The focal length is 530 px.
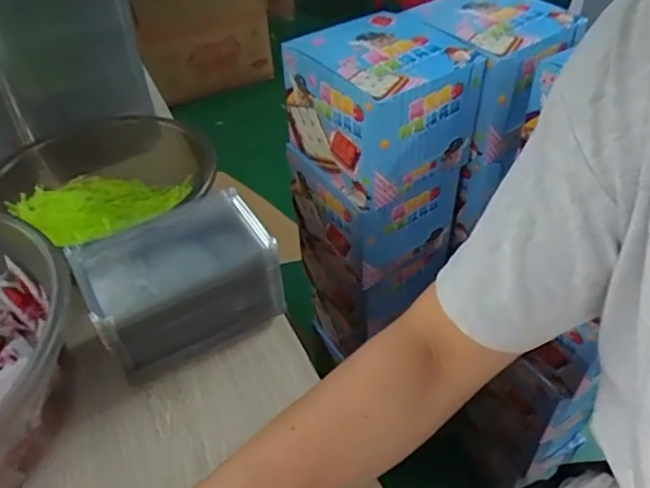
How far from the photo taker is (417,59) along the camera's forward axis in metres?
0.545

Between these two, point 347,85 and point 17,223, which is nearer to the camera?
point 17,223

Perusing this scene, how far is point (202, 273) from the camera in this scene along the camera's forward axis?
1.598 feet

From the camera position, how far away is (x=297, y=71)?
1.934ft

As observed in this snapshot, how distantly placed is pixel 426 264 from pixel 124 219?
0.391 m

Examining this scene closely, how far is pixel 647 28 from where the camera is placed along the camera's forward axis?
0.213 m

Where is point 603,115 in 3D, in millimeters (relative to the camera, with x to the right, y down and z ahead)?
(122, -56, 232)

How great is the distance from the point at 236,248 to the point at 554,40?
16.56 inches

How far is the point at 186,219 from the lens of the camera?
1.493 feet

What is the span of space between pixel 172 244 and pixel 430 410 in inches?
10.18

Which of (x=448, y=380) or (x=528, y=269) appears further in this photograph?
(x=448, y=380)

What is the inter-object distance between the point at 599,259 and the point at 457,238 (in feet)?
1.566

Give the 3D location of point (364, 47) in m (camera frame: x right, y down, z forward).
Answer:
(0.042, -0.207, 0.559)

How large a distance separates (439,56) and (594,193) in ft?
1.149

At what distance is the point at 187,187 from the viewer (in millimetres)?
570

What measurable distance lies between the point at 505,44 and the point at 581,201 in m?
0.369

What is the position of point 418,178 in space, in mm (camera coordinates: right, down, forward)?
(104, -73, 586)

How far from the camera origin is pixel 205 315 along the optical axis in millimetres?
412

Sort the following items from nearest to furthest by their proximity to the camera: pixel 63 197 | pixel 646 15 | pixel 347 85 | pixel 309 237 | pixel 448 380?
pixel 646 15
pixel 448 380
pixel 347 85
pixel 63 197
pixel 309 237

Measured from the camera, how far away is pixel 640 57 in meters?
0.216

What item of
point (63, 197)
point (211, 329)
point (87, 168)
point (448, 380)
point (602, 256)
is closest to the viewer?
point (602, 256)

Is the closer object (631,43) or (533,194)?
(631,43)

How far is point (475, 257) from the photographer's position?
30.6 cm
